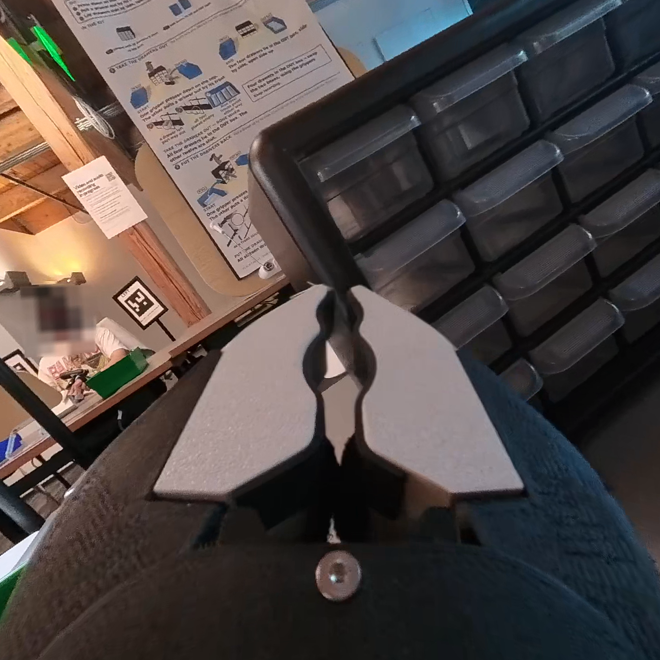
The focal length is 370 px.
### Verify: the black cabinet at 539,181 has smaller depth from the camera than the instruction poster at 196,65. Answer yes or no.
Yes.

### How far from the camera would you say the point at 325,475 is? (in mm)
247mm.

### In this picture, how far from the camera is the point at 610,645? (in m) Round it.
0.04m.

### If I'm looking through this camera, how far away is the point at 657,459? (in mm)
174mm.

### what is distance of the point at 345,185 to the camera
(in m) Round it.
0.16m.

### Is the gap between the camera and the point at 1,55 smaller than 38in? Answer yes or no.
No.

